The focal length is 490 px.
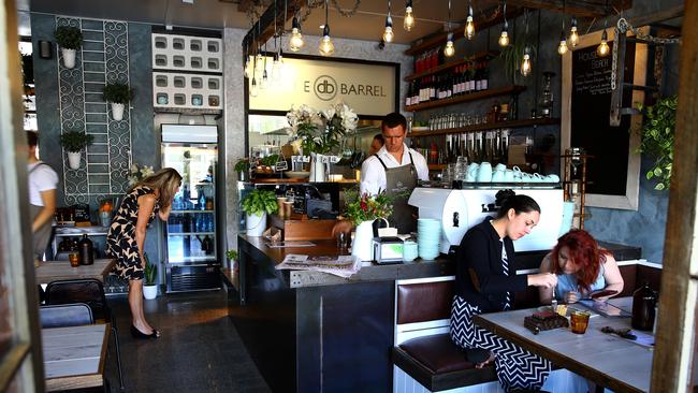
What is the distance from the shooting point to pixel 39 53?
6.12 metres

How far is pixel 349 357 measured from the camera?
311cm

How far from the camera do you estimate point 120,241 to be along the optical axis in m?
4.53

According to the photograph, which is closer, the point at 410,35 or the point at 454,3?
the point at 454,3

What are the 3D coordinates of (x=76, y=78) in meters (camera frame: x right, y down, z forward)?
(-3.49, -1.51, 6.34)

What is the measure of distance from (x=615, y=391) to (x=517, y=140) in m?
3.78

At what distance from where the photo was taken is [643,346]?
7.29ft

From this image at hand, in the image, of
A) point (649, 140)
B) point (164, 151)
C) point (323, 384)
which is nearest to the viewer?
point (323, 384)

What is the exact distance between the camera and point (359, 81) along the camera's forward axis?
24.8 feet

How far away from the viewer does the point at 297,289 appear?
2.96 meters

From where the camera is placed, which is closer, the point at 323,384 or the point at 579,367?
the point at 579,367

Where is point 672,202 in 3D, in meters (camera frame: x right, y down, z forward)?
(0.62, 0.01, 0.95)

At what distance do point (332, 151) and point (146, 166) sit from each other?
304cm

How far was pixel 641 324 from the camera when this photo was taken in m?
2.45

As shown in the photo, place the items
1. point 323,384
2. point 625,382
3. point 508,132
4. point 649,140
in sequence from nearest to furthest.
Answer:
point 625,382
point 323,384
point 649,140
point 508,132

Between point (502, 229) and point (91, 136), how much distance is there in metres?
5.52

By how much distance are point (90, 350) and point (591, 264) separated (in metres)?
2.79

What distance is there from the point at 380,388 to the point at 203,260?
4.56m

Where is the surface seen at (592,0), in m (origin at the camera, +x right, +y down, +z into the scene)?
(2.23, -1.79, 4.52)

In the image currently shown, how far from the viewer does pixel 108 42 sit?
6430 millimetres

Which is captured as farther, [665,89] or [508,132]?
[508,132]

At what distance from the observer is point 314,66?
23.8 feet

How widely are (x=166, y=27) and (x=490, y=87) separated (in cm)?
427
